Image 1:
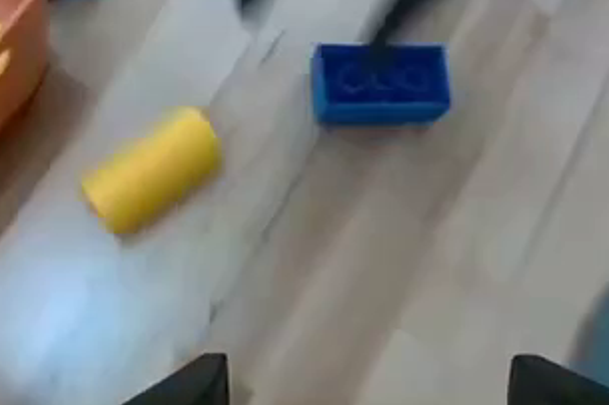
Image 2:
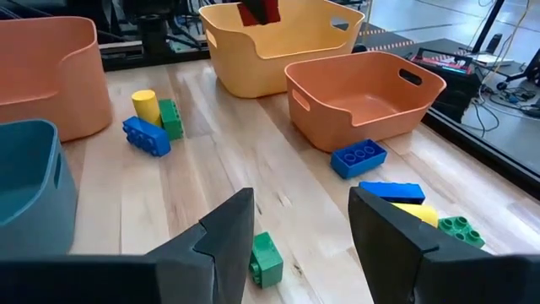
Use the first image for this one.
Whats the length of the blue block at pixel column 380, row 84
6.8cm
